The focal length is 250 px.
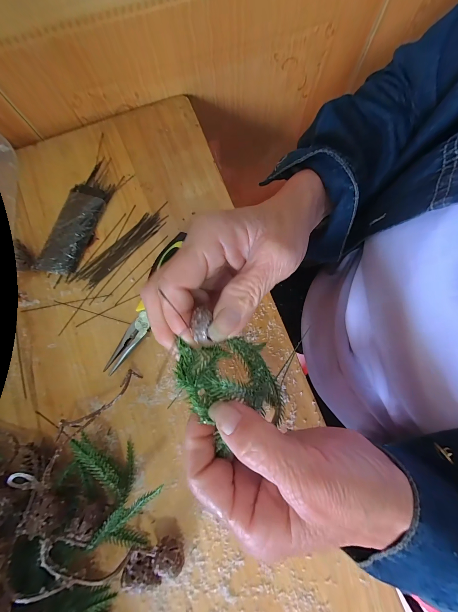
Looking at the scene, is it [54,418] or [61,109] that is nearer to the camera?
[54,418]

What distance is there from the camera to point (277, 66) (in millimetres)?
327

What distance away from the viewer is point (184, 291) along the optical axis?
0.141 meters

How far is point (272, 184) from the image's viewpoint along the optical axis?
0.556 meters

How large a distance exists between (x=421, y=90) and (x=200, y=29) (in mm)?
232

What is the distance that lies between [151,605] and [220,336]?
0.264m

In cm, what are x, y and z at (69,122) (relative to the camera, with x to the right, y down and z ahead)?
(-19.9, -22.9, 31.2)

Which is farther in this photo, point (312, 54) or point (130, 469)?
point (312, 54)

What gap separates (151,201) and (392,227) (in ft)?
0.812

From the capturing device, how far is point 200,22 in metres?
0.262

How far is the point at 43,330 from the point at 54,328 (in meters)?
0.013

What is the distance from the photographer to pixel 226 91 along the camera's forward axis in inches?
13.22

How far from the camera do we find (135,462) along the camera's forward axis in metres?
0.240

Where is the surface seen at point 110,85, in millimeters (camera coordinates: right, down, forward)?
(-137, -255, 290)

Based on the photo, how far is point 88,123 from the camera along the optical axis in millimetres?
318

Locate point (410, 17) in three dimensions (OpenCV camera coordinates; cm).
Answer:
(23.3, -37.0, 32.1)

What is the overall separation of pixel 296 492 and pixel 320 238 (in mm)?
198

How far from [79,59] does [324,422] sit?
445 mm

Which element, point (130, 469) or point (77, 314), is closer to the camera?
point (130, 469)

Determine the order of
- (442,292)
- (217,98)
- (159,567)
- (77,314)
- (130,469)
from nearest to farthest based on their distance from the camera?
(442,292) < (159,567) < (130,469) < (77,314) < (217,98)

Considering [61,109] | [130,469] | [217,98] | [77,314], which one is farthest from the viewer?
[217,98]

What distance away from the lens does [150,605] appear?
0.218m

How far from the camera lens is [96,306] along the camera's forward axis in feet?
0.891
